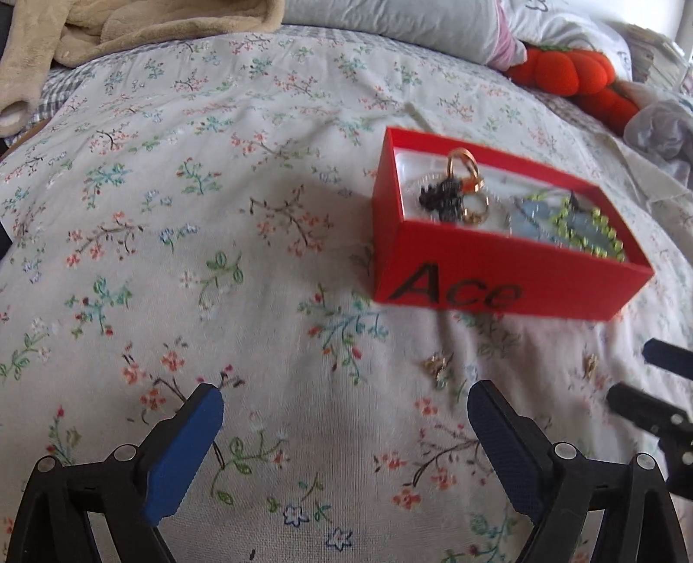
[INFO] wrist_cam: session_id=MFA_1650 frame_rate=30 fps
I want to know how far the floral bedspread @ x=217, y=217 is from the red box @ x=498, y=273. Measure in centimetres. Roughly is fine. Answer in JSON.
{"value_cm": 16}
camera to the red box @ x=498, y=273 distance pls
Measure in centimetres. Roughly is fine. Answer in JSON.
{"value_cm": 14}
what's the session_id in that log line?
The session_id is MFA_1650.
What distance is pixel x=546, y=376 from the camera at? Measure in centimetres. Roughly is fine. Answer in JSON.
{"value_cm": 14}
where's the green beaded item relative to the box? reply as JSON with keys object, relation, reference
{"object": "green beaded item", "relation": "in", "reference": "box"}
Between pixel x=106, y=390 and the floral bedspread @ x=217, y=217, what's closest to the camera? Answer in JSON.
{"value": "pixel x=106, y=390"}
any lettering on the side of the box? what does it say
Yes, it says "Ace" in dark letters.
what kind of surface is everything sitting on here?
It's a bed or similar soft surface covered with a light fabric.
